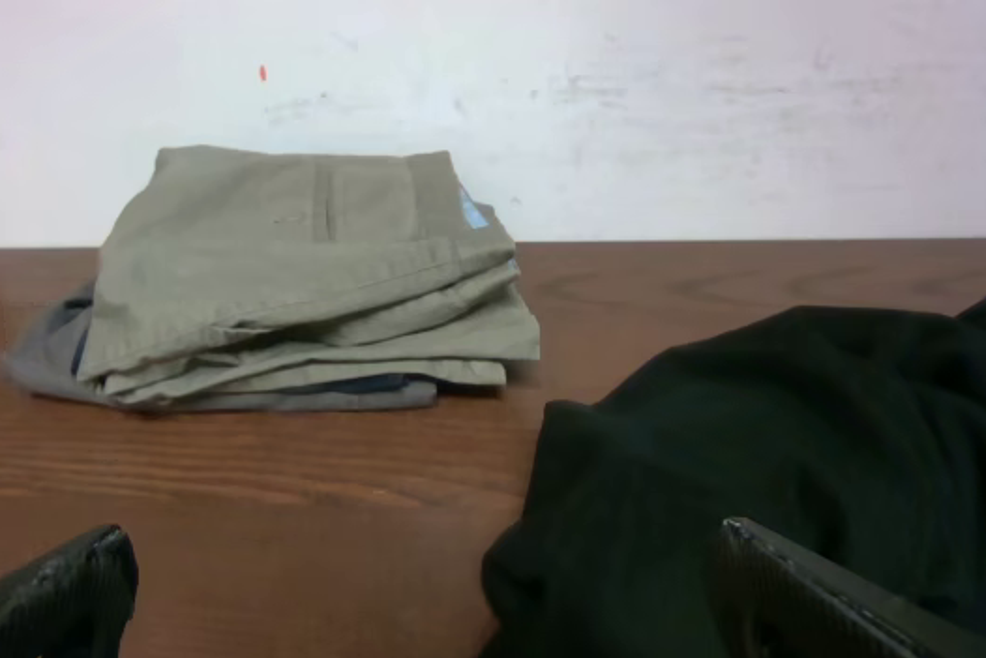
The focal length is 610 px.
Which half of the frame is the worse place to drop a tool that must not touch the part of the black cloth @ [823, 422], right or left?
right
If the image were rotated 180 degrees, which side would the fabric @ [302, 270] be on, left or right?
right
